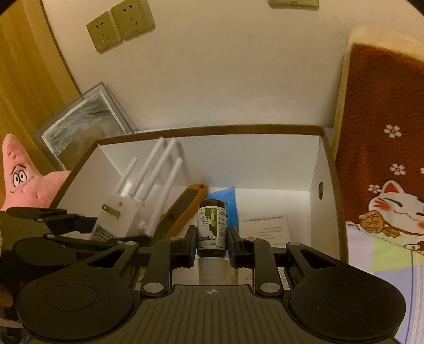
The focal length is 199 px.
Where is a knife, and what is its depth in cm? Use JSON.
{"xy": [185, 209], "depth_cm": 28.1}
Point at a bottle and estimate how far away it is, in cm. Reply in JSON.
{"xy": [212, 230], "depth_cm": 13.0}
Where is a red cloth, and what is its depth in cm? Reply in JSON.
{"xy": [371, 127], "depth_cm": 12.3}
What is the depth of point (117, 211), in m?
0.197
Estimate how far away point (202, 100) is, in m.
0.398
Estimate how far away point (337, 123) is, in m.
0.153
